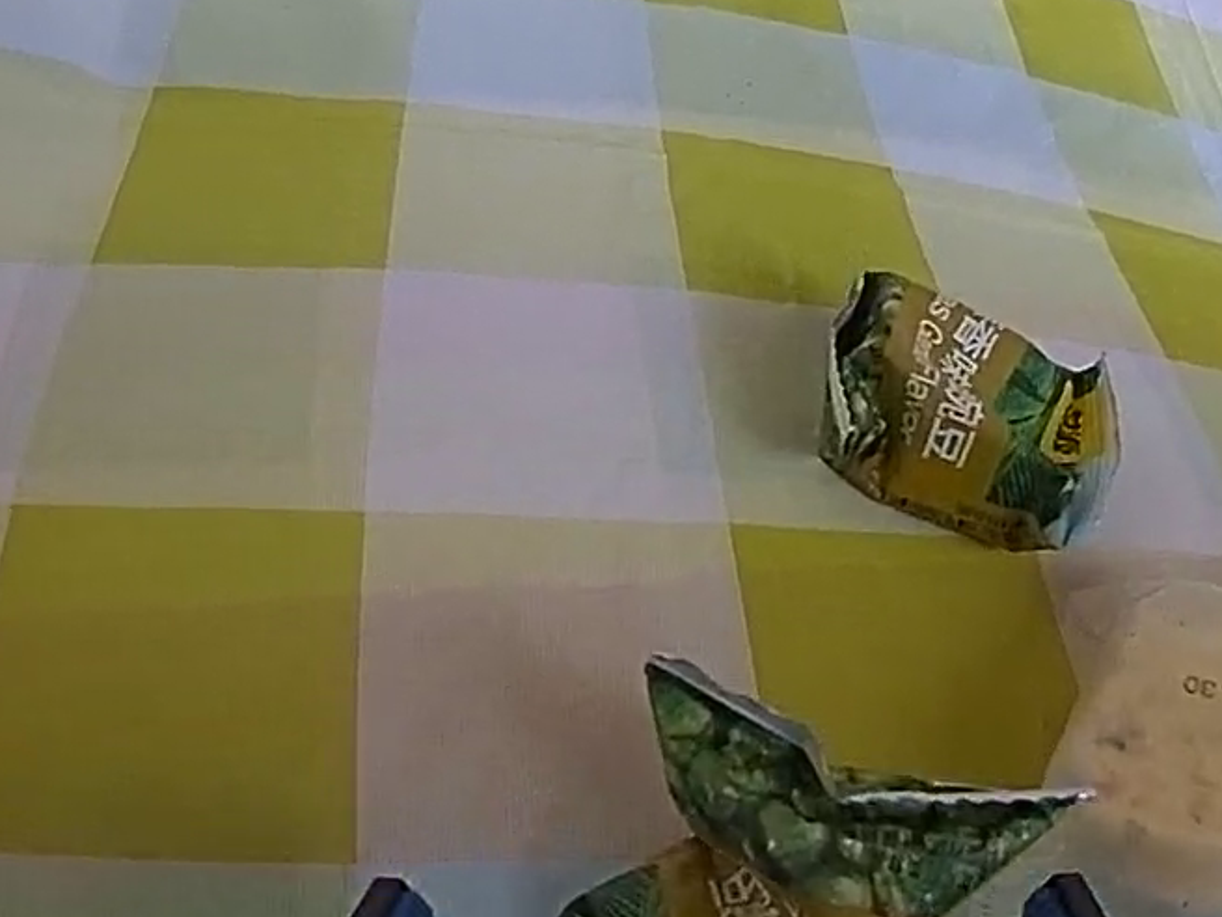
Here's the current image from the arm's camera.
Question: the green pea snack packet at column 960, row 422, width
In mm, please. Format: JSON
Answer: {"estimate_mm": 52}

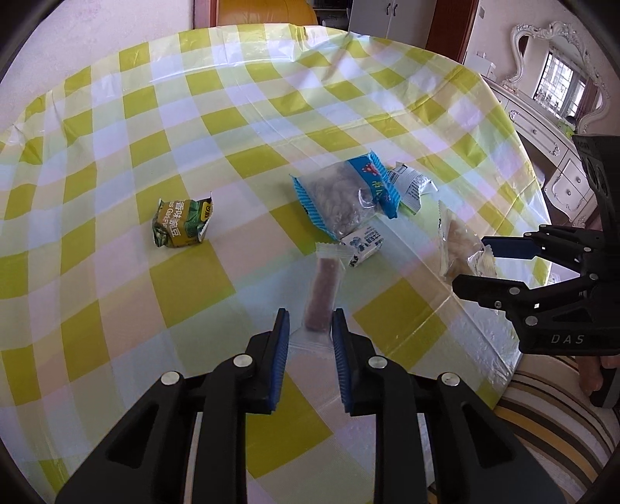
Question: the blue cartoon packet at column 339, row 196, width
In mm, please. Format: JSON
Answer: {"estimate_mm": 73}

